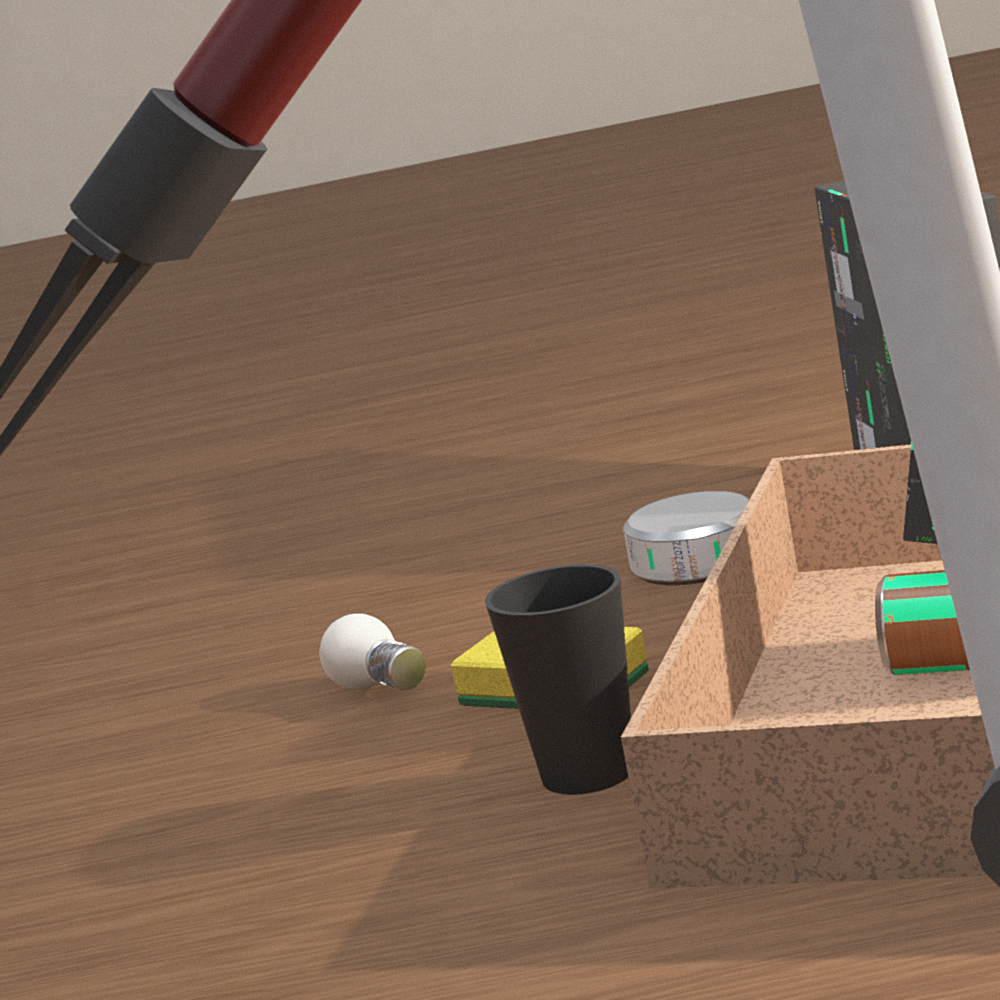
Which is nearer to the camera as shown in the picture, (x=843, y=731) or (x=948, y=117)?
(x=948, y=117)

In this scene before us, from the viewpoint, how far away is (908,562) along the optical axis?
4.404 feet

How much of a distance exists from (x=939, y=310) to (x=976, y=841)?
0.592 feet

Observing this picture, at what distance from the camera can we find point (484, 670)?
1248mm

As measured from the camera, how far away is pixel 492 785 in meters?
1.153

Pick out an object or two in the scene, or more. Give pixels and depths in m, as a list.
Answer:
- can (681, 536): 1.378 m

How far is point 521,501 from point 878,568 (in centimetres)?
35.8

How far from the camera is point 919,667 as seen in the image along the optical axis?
1161 mm

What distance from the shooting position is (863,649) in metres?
1.226

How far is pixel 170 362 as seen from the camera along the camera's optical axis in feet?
7.757

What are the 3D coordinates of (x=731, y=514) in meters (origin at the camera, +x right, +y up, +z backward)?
(0.144, -0.009, -1.393)

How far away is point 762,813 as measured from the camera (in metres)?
0.982

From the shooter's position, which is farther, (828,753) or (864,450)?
(864,450)

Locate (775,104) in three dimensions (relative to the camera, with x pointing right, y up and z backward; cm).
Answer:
(41.4, 59.4, -336.5)

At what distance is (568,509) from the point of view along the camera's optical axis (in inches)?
62.56

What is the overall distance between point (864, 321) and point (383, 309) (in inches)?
42.69

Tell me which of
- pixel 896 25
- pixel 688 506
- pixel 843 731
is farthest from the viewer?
pixel 688 506

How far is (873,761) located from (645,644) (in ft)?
1.164
